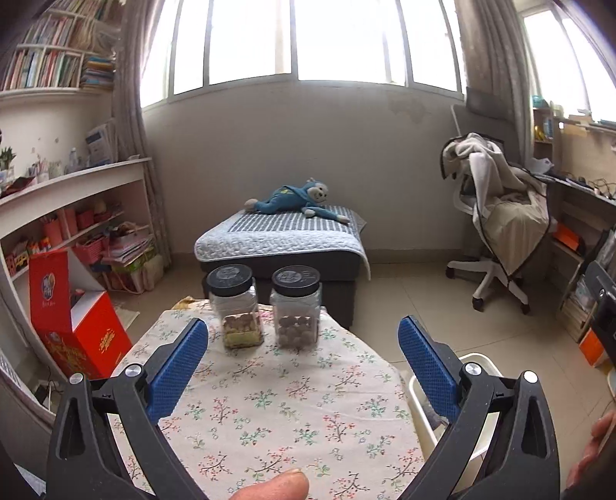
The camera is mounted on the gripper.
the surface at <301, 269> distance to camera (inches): 19.2
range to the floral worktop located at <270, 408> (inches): 13.6
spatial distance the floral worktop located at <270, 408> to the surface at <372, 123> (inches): 50.3
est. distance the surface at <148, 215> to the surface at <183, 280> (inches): 17.7
